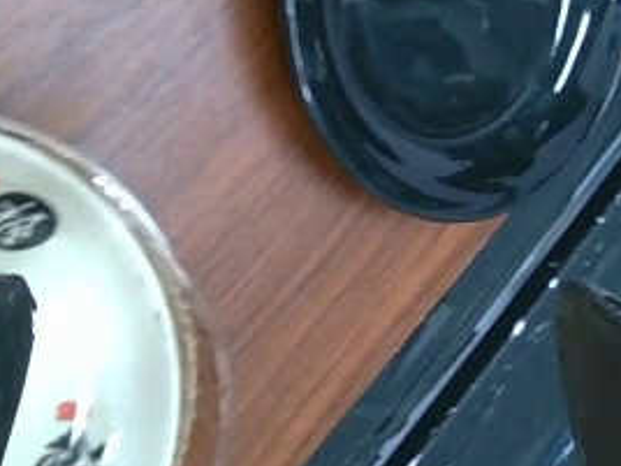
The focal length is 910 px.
farthest of the spot at (130, 186) and the spot at (480, 325): the spot at (480, 325)
distance from camera to the spot at (12, 237): 218 mm
the spot at (123, 441) distance to camera: 243 mm
